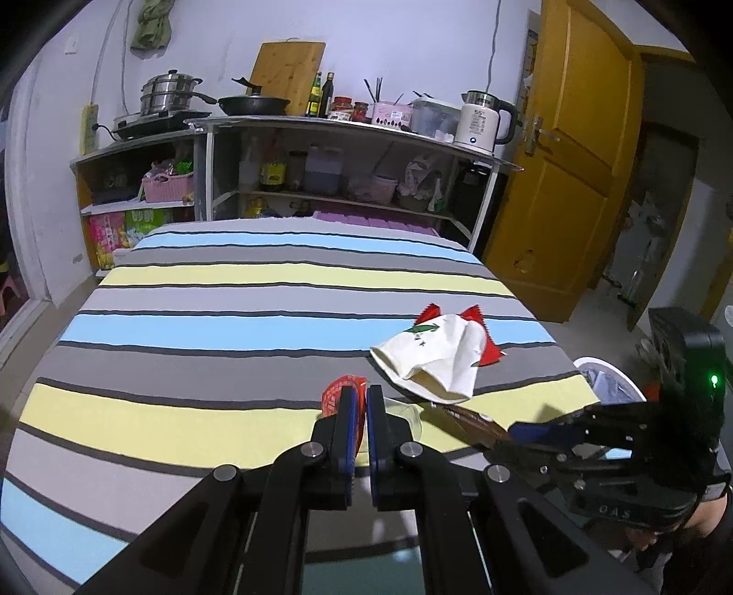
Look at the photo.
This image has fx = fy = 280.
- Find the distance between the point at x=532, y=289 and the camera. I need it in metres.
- 1.257 metres
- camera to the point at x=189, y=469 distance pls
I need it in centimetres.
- 12.8 centimetres
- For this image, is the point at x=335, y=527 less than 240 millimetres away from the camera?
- yes
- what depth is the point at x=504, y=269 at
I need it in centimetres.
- 116.8 centimetres
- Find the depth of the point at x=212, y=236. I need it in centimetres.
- 36.9 centimetres
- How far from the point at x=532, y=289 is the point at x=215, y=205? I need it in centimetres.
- 149.9 centimetres
